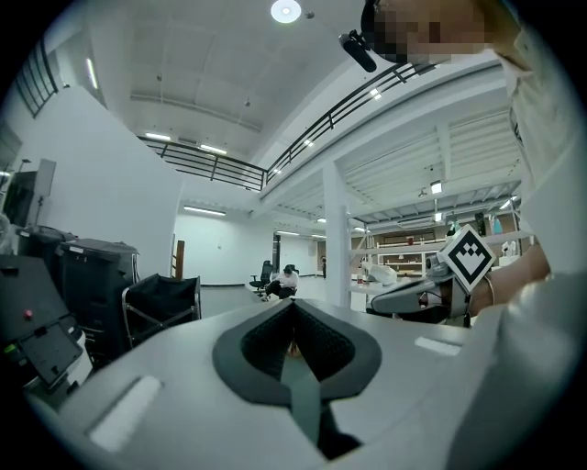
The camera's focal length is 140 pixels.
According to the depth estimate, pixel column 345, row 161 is one hundred seventy-five centimetres from the camera.
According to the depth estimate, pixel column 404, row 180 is two hundred thirty-one centimetres from the camera.
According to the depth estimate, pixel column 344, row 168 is one hundred eighty-seven centimetres from the camera.
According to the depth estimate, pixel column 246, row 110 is three hundred seventy-nine centimetres from the camera.
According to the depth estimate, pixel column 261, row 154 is four hundred seventy-four centimetres from the camera.
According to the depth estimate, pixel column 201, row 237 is three hundred seventy-seven centimetres from the camera.
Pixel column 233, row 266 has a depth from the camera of four hundred twenty-three centimetres.
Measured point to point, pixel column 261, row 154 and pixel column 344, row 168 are three hundred ninety-six centimetres apart.
